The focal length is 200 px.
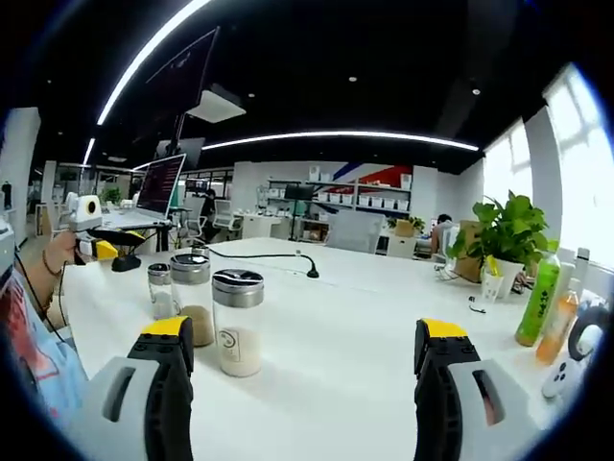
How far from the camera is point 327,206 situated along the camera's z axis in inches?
205.97

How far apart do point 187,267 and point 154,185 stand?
26.98 inches

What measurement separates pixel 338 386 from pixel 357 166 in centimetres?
526.7

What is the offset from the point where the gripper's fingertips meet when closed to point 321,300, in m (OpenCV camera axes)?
(0.026, 0.104, 0.313)

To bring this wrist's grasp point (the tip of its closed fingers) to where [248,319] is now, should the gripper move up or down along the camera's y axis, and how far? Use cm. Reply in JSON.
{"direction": "down", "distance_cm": 3.1}

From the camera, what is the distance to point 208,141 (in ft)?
14.078

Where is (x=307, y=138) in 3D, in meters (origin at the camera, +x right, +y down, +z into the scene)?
(0.047, -2.103, 4.337)

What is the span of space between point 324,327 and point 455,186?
18.252ft

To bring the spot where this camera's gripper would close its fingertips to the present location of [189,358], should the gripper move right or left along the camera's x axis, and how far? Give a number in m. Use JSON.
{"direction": "left", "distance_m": 0.071}

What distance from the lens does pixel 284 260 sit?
30.31 inches

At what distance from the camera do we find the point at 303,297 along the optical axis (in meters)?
0.443

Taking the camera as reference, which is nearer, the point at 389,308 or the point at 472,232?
the point at 389,308

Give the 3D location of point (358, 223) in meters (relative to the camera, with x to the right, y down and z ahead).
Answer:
(0.428, -0.055, 1.601)

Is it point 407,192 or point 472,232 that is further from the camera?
point 407,192

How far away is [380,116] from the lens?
115.62 inches

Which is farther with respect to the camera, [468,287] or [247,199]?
[247,199]

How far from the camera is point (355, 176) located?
496.4 cm

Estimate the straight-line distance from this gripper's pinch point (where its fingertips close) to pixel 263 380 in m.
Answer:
0.141

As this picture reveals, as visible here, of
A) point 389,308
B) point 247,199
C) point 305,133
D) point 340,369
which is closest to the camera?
point 340,369

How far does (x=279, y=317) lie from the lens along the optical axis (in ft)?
1.114

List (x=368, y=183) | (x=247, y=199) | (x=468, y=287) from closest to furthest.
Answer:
(x=468, y=287) → (x=368, y=183) → (x=247, y=199)

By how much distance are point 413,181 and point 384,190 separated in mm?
838

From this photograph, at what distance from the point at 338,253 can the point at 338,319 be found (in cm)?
68.9

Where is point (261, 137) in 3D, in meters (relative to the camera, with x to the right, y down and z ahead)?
(-0.957, -2.005, 4.010)

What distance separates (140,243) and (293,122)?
3.862 m

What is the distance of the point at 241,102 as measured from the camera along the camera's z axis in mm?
2686

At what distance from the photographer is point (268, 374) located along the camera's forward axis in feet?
0.634
